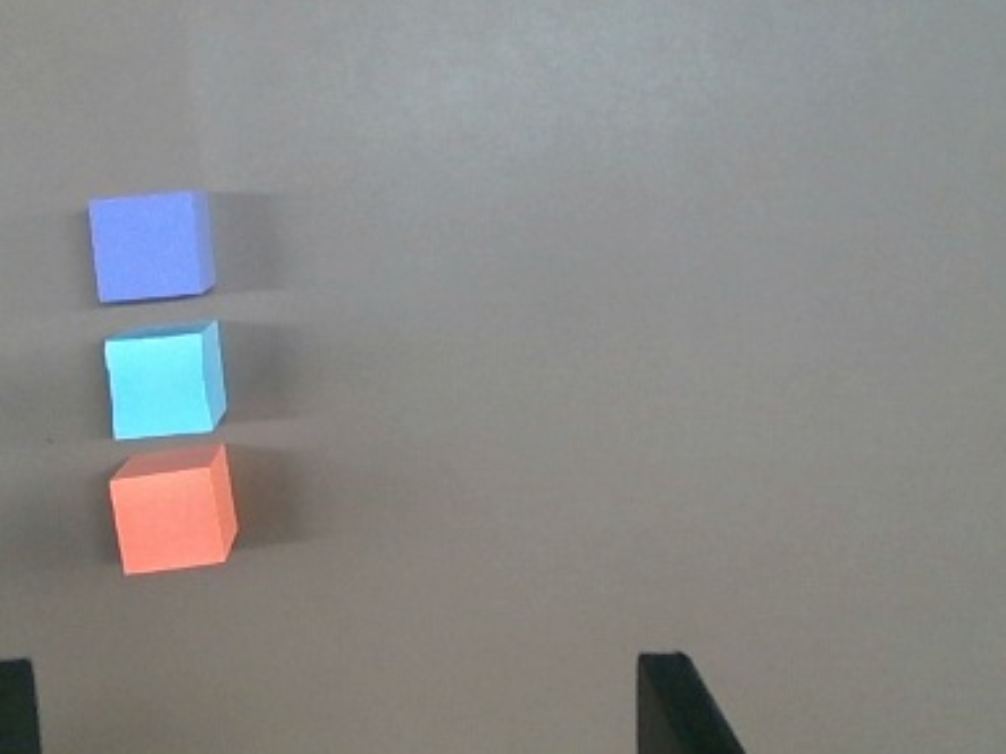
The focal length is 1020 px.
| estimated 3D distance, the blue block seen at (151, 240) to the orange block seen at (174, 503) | 160mm |
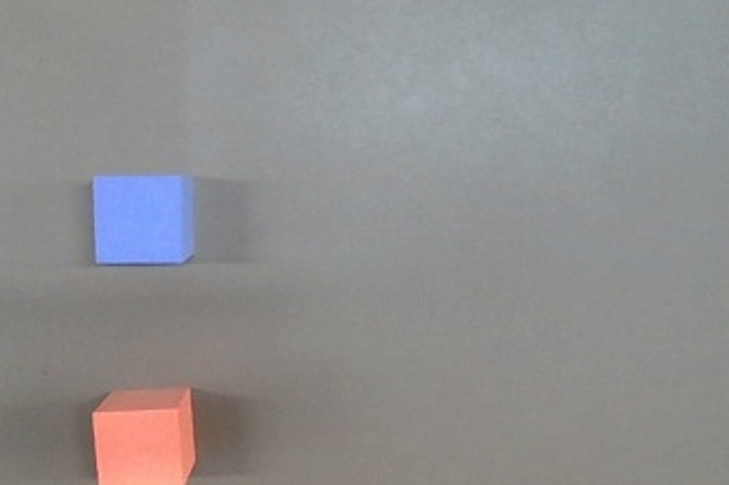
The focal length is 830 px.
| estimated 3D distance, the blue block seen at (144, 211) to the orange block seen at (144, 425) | 154mm |
